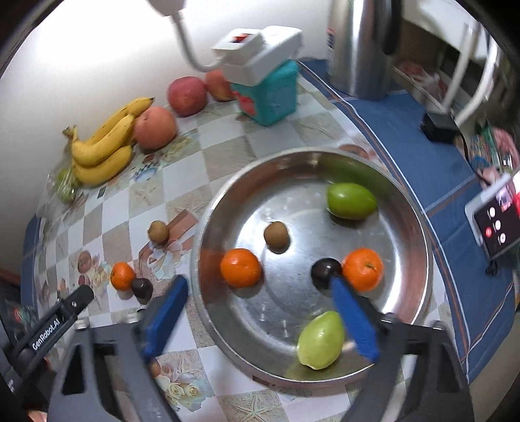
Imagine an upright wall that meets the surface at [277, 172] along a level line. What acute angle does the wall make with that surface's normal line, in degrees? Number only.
57
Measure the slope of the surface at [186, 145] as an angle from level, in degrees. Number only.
0
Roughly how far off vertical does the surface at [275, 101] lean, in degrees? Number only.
1
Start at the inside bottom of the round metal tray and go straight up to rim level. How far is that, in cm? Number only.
3
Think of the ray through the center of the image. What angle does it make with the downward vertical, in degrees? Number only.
25
